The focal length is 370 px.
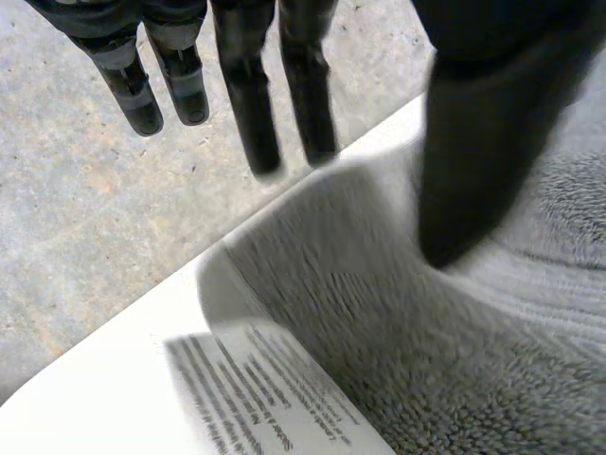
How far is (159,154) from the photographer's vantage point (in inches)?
19.06

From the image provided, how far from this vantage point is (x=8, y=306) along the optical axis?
0.441 metres

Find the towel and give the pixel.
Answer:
(474, 360)

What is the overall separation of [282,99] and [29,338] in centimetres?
45.4

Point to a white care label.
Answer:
(265,389)

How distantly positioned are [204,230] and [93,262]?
0.143 metres

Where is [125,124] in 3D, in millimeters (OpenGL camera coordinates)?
(-224, 133, -465)

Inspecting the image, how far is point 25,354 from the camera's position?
452 mm

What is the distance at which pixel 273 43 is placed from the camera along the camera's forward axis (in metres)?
0.522

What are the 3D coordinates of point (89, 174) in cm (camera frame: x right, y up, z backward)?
(-26.5, 6.9, -45.6)

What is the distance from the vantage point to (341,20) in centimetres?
55.8

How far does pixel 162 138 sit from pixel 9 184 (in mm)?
179

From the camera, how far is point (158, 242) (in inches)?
19.52

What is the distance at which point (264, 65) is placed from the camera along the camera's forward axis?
524 mm

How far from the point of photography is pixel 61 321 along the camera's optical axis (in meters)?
0.463

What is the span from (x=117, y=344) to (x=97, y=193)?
0.192 metres
